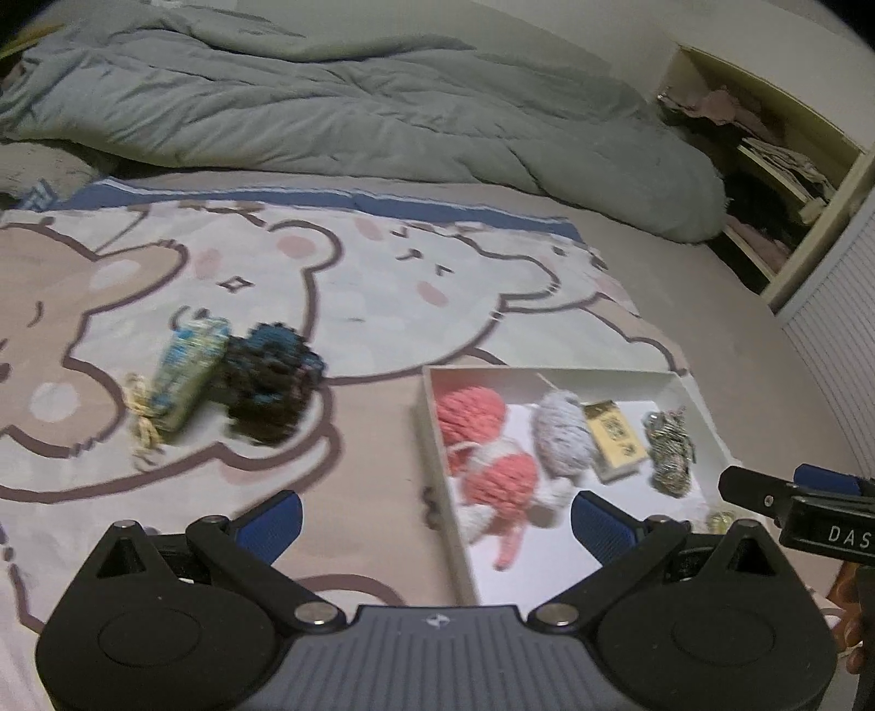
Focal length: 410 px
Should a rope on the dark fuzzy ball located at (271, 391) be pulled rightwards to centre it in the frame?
yes
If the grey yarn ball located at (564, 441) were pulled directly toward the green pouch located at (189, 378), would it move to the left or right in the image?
left
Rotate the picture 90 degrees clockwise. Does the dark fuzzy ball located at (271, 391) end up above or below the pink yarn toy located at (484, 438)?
above
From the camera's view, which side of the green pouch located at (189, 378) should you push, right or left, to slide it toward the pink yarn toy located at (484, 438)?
left
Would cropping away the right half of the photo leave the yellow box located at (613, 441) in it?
no
